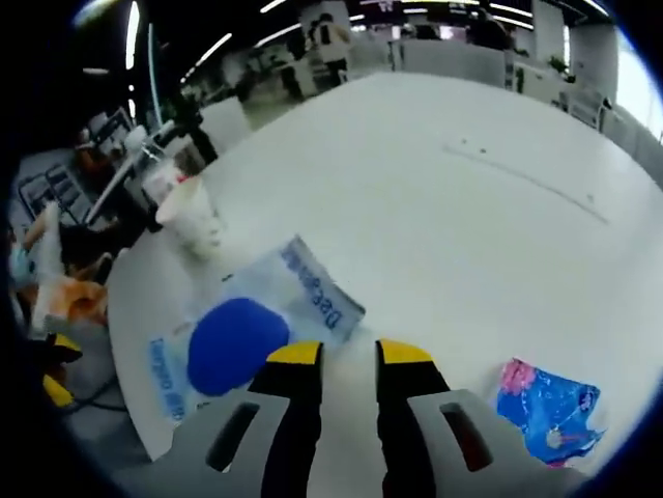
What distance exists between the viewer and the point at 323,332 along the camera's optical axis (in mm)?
142

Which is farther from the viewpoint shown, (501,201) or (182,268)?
(182,268)

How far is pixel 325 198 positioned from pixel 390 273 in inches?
4.71

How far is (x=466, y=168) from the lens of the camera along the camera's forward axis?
0.764 feet

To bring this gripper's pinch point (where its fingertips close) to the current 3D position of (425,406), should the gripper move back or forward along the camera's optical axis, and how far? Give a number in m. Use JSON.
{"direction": "back", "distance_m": 0.075}

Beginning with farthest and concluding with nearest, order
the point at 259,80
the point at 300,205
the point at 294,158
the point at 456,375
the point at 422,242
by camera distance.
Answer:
1. the point at 259,80
2. the point at 294,158
3. the point at 300,205
4. the point at 422,242
5. the point at 456,375

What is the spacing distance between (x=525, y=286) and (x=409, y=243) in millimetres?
114

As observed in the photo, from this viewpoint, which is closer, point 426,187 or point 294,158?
point 426,187

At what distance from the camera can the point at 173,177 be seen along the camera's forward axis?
19.8 cm

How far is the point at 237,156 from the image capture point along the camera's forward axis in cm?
40.9

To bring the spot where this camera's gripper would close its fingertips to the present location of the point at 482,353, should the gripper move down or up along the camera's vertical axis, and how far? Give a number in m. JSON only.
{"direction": "down", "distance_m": 0.021}

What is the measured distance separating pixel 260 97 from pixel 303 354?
191.40 inches

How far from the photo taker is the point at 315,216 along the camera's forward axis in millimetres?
233

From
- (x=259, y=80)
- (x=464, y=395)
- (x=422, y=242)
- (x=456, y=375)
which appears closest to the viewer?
(x=464, y=395)

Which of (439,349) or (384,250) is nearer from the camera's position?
(439,349)

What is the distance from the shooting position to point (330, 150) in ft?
1.041

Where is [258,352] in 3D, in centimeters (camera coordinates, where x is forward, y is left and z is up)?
(14.1, 6.2, -8.1)

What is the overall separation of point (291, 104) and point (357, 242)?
3.820m

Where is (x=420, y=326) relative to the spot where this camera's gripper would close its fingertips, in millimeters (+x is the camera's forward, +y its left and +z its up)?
(15, -44, -4)

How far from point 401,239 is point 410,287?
0.158 feet

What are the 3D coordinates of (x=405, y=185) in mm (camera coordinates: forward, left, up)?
(234, -71, 66)

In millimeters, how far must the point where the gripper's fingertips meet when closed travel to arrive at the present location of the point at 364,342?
23

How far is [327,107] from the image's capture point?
47.7 cm

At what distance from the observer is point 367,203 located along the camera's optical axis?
0.228 meters

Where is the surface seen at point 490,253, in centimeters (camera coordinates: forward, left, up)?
(16.1, -13.0, -0.9)

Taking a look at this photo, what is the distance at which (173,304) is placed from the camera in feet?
0.655

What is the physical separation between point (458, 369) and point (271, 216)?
24.1 centimetres
